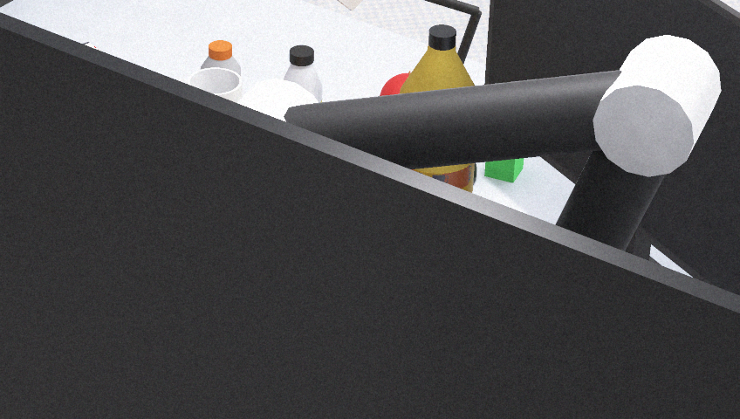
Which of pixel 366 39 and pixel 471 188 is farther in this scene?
pixel 366 39

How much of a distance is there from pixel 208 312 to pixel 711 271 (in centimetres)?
62.8

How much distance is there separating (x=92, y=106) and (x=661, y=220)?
28.76 inches

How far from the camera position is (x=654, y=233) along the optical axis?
227.1 cm

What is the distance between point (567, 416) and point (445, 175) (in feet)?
2.348

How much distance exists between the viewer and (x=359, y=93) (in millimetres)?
2761

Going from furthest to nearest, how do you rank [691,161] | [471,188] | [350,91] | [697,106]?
[350,91] → [471,188] → [691,161] → [697,106]

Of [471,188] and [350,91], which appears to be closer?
[471,188]

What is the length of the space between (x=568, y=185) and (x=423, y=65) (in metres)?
0.386

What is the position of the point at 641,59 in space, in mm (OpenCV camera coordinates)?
(241, -132, 1840)

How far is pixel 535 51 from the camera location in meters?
2.373

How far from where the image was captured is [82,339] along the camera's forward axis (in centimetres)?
194.6

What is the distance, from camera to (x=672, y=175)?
7.257ft

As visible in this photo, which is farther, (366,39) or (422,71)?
(366,39)

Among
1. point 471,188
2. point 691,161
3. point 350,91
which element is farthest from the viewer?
point 350,91

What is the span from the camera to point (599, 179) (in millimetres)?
1879

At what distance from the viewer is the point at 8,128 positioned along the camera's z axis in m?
1.868

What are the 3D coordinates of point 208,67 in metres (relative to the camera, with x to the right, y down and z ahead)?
(-0.204, -0.180, 2.639)

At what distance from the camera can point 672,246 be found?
7.376 feet

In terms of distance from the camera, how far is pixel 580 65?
2.303m

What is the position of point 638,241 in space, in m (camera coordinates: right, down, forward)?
(0.301, 0.036, 2.329)

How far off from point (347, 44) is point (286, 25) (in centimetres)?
9.9

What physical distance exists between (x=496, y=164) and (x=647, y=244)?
0.304 metres
